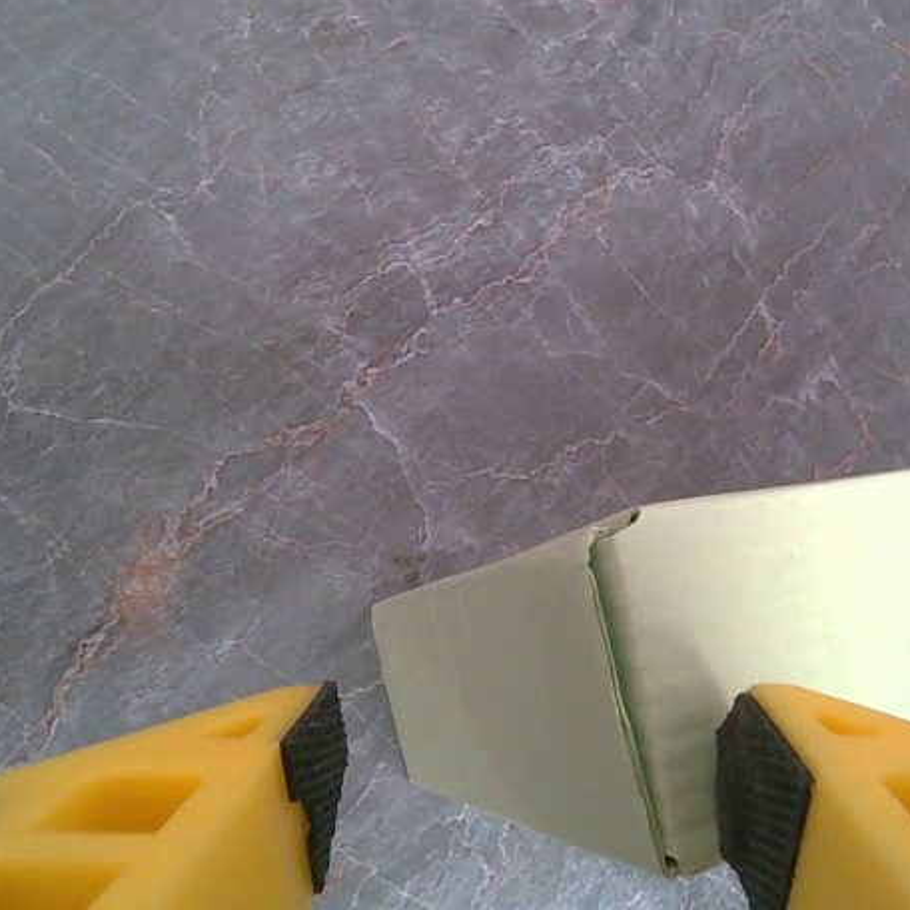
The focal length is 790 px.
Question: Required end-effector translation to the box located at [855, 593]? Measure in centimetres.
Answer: 4.4 to the right, 0.5 up and 1.9 forward

